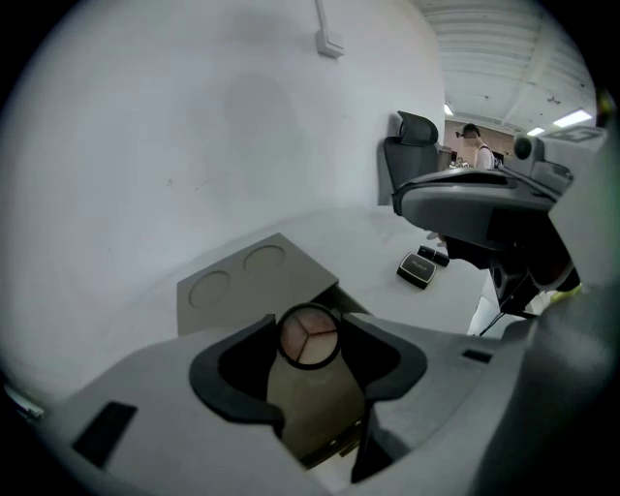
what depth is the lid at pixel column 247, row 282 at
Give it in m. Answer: about 0.215 m
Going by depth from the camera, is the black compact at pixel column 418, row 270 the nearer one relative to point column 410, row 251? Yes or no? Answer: yes
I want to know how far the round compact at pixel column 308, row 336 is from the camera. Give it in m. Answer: about 0.079 m
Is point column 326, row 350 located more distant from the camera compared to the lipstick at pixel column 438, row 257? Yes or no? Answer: no
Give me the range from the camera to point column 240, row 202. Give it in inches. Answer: about 14.6 in
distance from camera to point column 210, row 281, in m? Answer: about 0.221 m
